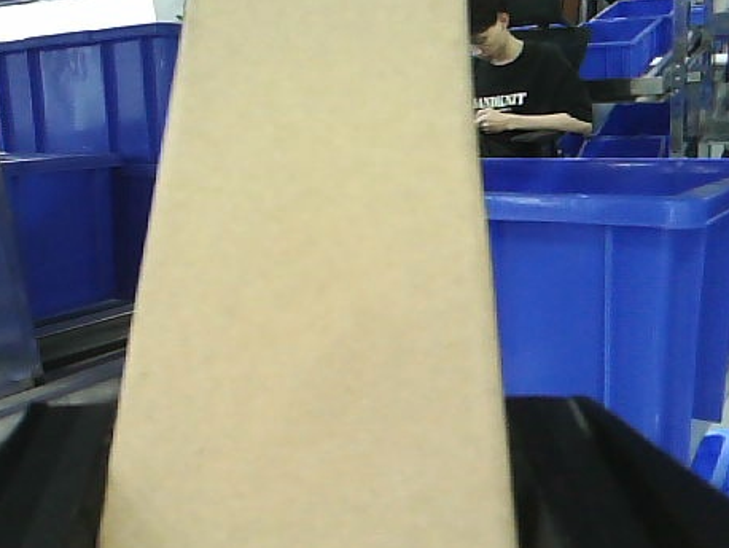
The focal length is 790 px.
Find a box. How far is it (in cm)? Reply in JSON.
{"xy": [317, 279], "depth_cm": 9.2}
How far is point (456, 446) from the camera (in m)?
0.086
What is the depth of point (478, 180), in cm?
9.6
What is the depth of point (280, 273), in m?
0.092
